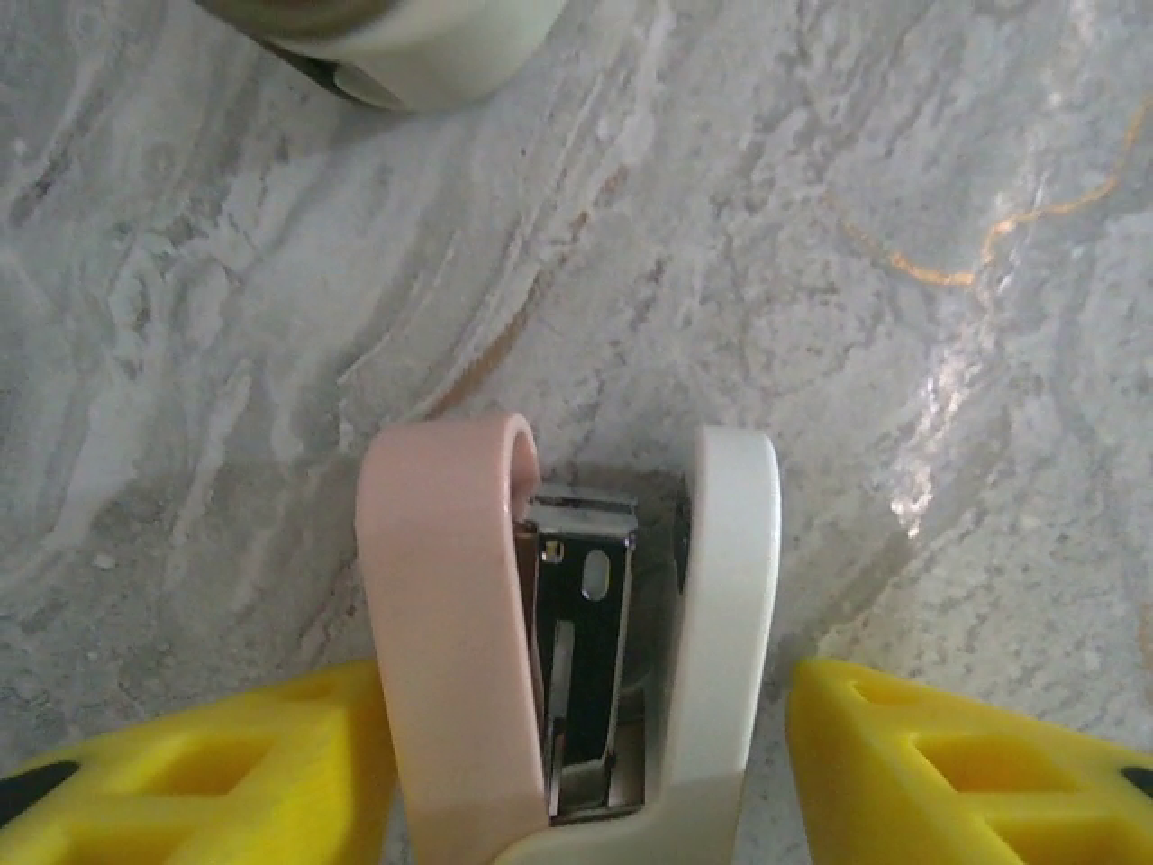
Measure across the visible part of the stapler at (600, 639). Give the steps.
Actual size ≈ 3.8 cm
Endpoints: (375, 639), (766, 639)
Apparent size = 766 - 375 = 391 px
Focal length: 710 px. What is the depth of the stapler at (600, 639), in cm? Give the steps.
Depth = focal length · actual size / apparent size = 710 · 3.8 / 391 = 6.9 cm
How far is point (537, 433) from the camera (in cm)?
8.9
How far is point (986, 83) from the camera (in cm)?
7.8
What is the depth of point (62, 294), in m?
0.088
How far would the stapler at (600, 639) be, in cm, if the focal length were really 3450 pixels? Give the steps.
Depth = focal length · actual size / apparent size = 3450 · 3.8 / 391 = 33.5 cm
